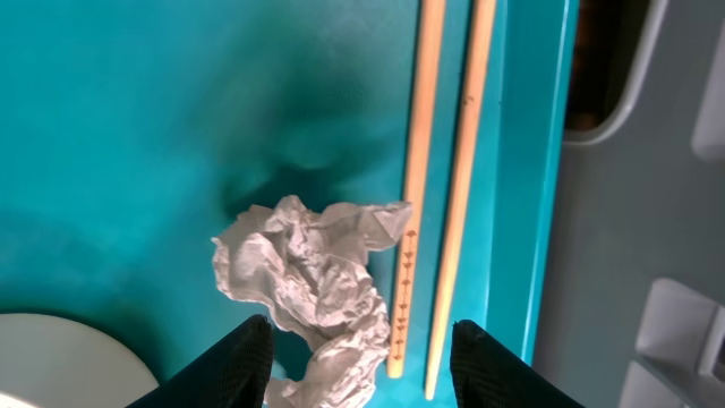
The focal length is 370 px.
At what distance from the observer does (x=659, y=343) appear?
4.34 inches

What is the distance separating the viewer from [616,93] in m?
0.127

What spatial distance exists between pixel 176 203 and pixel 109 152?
0.028 meters

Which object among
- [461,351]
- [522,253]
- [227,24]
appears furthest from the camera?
[522,253]

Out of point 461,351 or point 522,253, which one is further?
point 522,253

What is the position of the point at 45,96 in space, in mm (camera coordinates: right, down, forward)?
(-105, -36, 121)

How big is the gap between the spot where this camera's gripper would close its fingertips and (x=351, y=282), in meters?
0.029

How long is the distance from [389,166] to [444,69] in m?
0.039

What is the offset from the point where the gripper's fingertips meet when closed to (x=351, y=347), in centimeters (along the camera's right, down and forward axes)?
(-0.4, 1.8, 3.9)

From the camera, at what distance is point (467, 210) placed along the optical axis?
0.149 meters

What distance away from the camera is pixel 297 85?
127 millimetres

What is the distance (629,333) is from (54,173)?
0.203 metres

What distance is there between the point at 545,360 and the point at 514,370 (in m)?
0.119

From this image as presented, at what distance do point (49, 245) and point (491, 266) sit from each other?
17.6 centimetres

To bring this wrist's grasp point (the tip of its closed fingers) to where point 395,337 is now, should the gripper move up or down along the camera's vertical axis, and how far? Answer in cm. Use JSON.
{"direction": "down", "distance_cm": 2.4}

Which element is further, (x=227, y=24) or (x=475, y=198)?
(x=475, y=198)

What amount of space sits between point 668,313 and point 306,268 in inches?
4.35

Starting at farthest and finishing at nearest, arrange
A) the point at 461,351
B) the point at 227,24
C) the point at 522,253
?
1. the point at 522,253
2. the point at 227,24
3. the point at 461,351

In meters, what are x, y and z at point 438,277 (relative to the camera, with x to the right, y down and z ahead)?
(0.032, 0.030, 0.155)

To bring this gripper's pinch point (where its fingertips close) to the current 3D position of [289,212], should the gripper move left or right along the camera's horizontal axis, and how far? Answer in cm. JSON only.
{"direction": "left", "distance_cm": 2.4}

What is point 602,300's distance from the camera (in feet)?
0.423

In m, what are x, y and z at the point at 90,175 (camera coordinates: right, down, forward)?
(-0.098, -0.011, 0.130)

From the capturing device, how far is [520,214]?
0.470 ft

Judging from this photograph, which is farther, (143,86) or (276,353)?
(276,353)

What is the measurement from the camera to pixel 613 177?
0.119m

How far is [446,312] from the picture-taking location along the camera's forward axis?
0.522 feet

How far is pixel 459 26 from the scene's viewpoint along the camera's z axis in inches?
4.92
